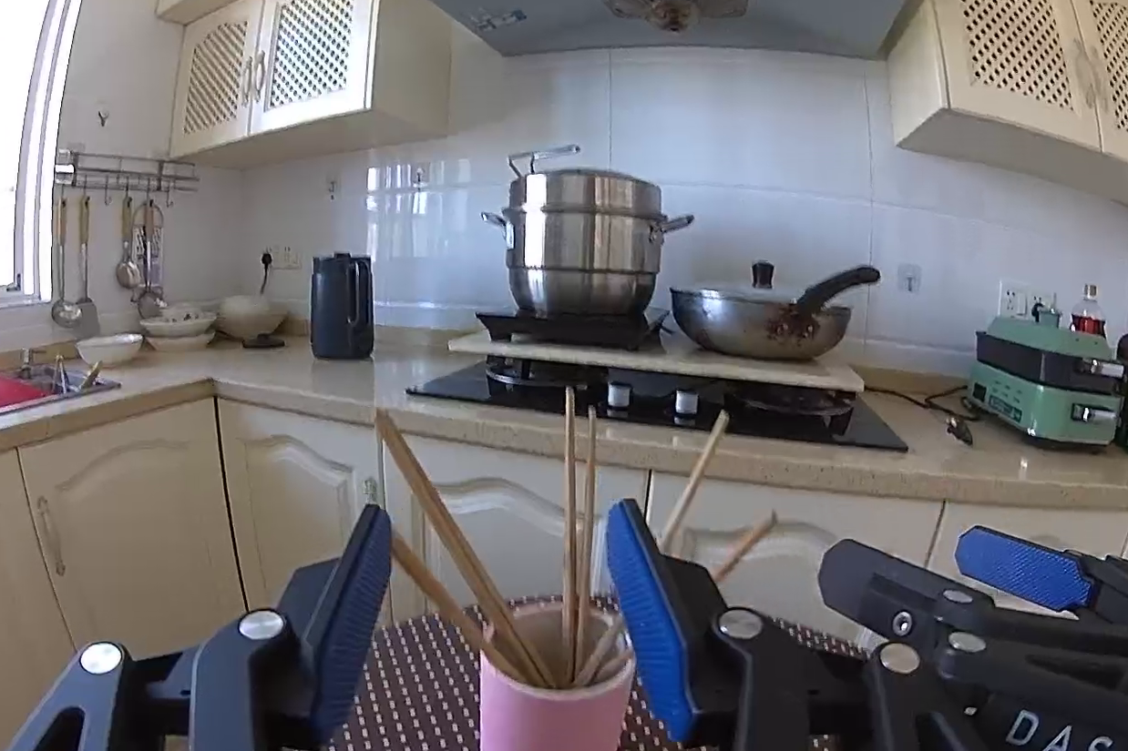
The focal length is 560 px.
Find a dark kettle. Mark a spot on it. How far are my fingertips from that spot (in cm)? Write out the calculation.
Where the fingertips would meet: at (496, 521), depth ≈ 13.1 cm
Dark kettle: at (341, 304), depth ≈ 117.1 cm
Ahead = object depth - fingertip depth = 117.1 - 13.1 = 104.0 cm
Right of the fingertips ≈ -33.5 cm
Down from the fingertips ≈ -18.7 cm
Distance = √(ahead² + right² + down²) = √(104.0² + (-33.5)² + (-18.7)²) = 110.9 cm
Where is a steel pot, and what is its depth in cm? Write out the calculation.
Pixel: (583, 250)
Edges: (504, 237), (661, 252)
Apparent size = √((661 - 504)² + (252 - 237)²) = 158 px
Real size ≈ 27.3 cm
Distance = focal length × real size / apparent size = 560 × 27.3 / 158 = 96.8 cm
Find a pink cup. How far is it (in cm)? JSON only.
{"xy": [551, 731], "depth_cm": 23.5}
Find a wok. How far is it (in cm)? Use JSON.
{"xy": [759, 317], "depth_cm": 74.8}
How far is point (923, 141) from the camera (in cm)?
82.1
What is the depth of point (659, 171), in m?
1.16
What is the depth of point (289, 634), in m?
0.07
